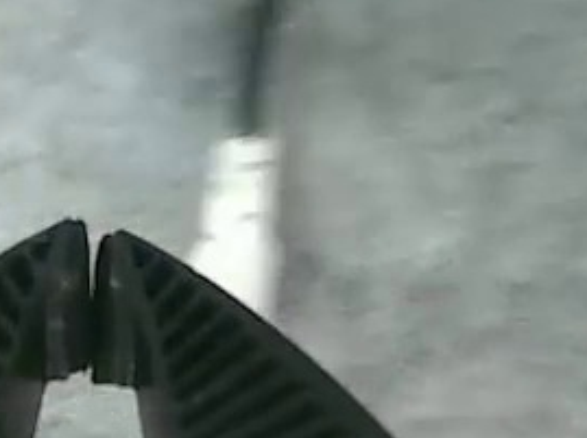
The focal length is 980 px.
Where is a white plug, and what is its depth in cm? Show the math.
Location: (236, 251)
Endpoints: (201, 228), (273, 228)
Size in the image = 273 - 201 = 72 px
Actual size ~ 1.1 cm
Distance = focal length * actual size / size in the image = 980 * 1.1 / 72 = 15.0 cm
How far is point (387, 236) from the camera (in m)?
0.152
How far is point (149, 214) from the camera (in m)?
0.151
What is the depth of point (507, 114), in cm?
14.3
